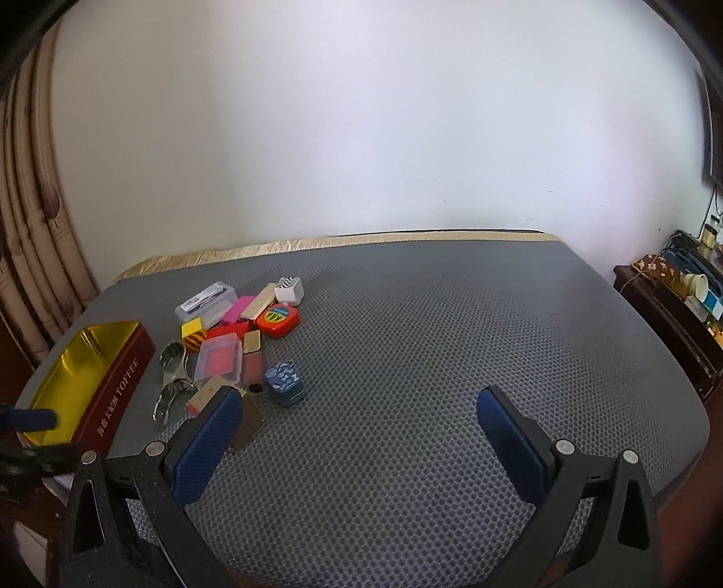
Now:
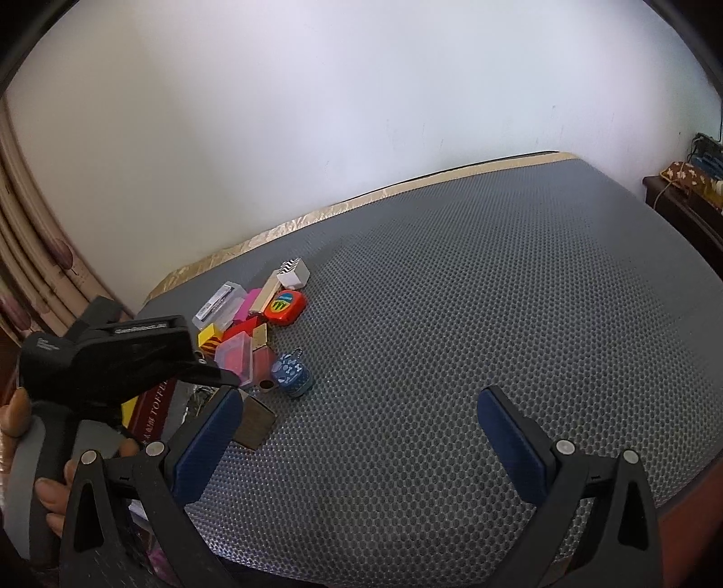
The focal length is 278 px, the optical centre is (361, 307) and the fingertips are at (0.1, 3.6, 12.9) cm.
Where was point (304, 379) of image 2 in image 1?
[299, 389]
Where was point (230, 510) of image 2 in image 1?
[214, 511]
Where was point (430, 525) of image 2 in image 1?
[422, 545]
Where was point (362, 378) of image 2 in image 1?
[355, 398]
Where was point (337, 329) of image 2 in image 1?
[330, 350]
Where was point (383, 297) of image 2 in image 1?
[377, 330]
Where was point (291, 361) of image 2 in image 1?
[287, 370]
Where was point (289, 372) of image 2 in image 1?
[285, 380]
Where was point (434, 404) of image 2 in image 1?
[419, 432]
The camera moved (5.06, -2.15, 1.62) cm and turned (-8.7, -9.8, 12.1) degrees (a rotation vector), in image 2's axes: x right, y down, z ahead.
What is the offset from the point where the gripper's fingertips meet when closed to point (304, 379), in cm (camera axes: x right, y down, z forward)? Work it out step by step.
Match in image 1: (299, 389)
Lens distortion: small
Without the rotation = (299, 389) rotated by (8.7, 9.8, -12.1) degrees = (362, 350)
Parallax in x = 362 − 304 = 58 px
Pixels from centre = 362 − 361 = 1 px
Depth = (focal length × move right − pixels from centre × move ahead) ÷ parallax = (278 × 5.06 − 1 × 1.62) ÷ 58 = (1406.68 − 1.62) ÷ 58 = 1405.06 ÷ 58 = 24.2 cm
Right of the camera ≈ -5.2 cm
Down from the camera ≈ 6.6 cm
From the fingertips = (right, down, depth) − fingertips = (-5.2, 6.6, 24.2) − (0.1, 3.6, 12.9) = (-5.3, 3.0, 11.3) cm
Between the fingers? no
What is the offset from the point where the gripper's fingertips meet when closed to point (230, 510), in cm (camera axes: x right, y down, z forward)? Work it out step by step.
Match in image 1: (214, 511)
Lens distortion: too large to triangulate
Depth ≈ 18.2 cm
Right of the camera ≈ -11.9 cm
Down from the camera ≈ 18.5 cm
From the fingertips = (right, down, depth) − fingertips = (-11.9, 18.5, 18.2) − (0.1, 3.6, 12.9) = (-12.0, 14.9, 5.3) cm
Between the fingers? no
